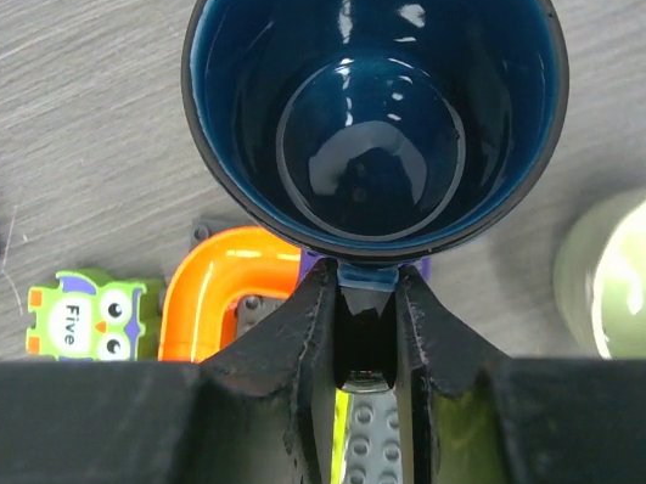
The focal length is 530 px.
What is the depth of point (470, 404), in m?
0.04
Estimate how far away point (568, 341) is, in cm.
26.0
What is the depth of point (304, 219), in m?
0.15
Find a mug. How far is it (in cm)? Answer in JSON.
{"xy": [377, 72], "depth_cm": 15.9}
